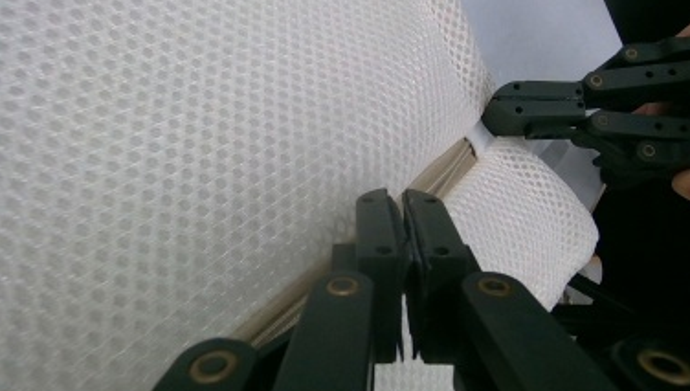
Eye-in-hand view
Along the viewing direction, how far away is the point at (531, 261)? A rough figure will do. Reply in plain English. The depth of the point at (531, 261) is 0.18 m.
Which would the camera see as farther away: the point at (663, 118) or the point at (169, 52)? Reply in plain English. Of the point at (663, 118) and the point at (169, 52), the one sitting further away is the point at (663, 118).
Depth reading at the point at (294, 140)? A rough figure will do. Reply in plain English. The depth of the point at (294, 140) is 0.13 m.
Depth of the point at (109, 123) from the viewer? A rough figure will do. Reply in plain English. Seen from the camera, the point at (109, 123) lies at a depth of 0.10 m.
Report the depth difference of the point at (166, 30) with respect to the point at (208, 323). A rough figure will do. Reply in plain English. From the camera, the point at (166, 30) is more distant than the point at (208, 323) by 0.03 m.
